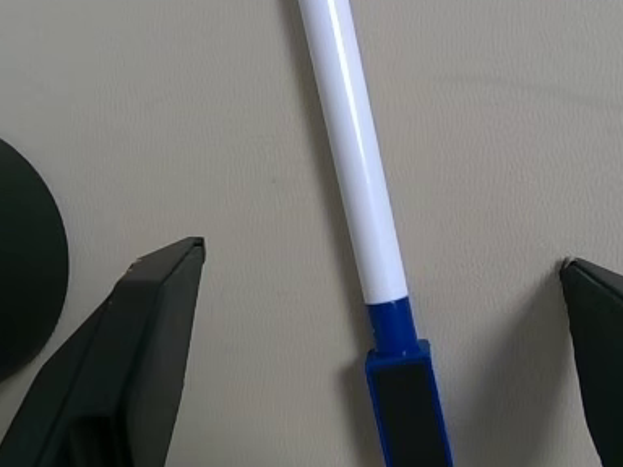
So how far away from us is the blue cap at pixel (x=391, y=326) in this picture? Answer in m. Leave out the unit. 0.128
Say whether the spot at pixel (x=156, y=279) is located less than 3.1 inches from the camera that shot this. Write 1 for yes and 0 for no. 0
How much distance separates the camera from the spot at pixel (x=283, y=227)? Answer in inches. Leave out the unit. 5.4
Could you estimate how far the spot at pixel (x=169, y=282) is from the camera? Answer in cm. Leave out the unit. 10.6
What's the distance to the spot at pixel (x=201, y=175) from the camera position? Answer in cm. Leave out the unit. 14.0
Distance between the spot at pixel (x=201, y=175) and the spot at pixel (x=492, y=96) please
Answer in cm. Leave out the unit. 6.3
